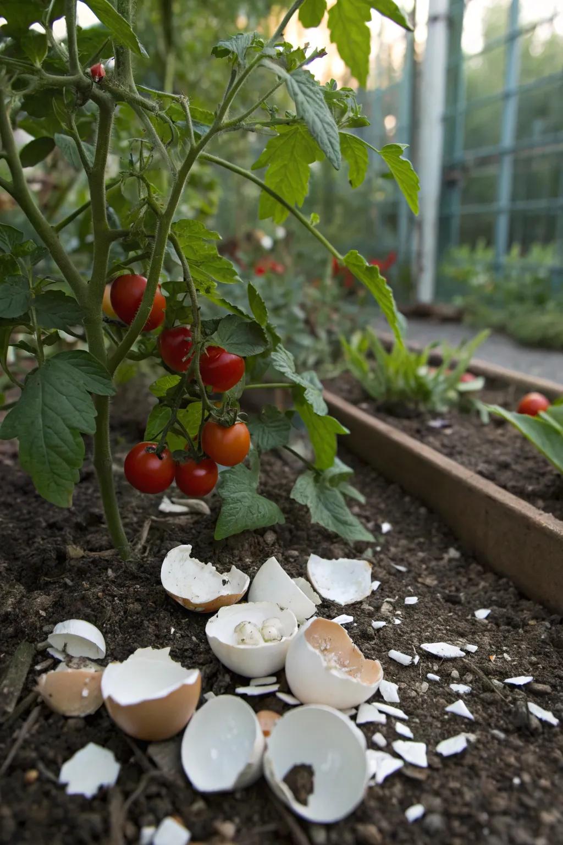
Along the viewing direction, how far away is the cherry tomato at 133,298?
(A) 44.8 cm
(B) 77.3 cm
(A)
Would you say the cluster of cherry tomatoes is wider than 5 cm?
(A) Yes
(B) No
(A)
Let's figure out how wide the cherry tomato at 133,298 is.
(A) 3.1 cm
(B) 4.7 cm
(A)
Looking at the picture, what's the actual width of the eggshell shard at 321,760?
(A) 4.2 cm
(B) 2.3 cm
(A)
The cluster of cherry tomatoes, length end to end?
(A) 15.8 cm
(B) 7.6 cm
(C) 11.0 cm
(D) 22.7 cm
(C)
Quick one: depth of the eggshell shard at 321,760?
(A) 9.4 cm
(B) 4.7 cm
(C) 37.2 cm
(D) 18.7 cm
(C)
